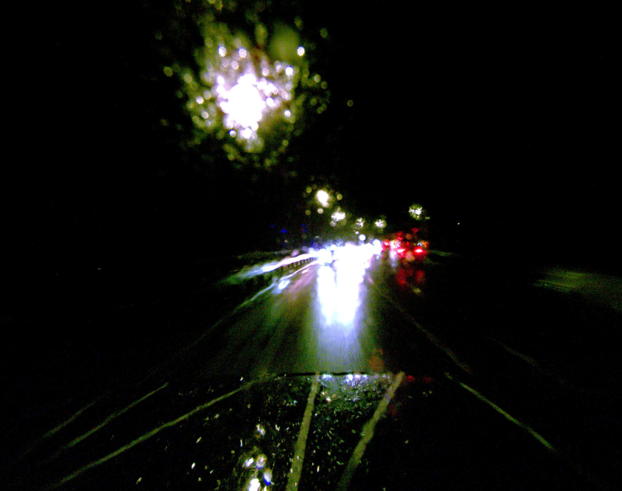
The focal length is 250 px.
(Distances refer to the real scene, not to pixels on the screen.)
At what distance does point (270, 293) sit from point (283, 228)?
1148 inches

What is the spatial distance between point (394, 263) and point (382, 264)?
3.30 feet

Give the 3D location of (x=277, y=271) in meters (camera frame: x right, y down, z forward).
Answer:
(-1.78, 1.40, 13.58)

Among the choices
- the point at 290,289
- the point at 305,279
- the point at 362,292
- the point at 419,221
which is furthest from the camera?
the point at 419,221

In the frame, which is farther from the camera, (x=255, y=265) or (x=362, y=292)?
(x=255, y=265)

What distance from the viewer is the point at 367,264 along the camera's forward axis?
736 inches

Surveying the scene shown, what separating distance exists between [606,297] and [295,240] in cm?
3344

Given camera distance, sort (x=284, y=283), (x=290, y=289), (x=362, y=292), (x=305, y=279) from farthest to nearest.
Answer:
(x=305, y=279), (x=284, y=283), (x=290, y=289), (x=362, y=292)

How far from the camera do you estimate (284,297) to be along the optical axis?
8.01 metres

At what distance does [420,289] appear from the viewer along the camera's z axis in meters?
8.32

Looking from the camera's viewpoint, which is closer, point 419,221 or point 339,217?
point 339,217

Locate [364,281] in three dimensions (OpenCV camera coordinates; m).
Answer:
(2.23, 1.51, 10.37)

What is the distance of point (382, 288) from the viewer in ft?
29.0

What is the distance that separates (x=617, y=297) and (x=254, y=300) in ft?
23.8

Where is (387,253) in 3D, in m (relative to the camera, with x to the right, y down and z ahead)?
(9.84, 0.97, 31.86)

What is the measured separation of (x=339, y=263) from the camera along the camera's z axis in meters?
18.9

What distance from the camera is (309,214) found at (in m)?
37.5

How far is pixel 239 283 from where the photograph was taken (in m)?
7.61

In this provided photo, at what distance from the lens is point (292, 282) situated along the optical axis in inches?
434

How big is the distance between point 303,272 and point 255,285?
5.55 m

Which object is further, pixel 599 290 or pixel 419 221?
pixel 419 221

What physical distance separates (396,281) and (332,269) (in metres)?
6.08

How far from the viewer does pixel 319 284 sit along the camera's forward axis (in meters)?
10.0
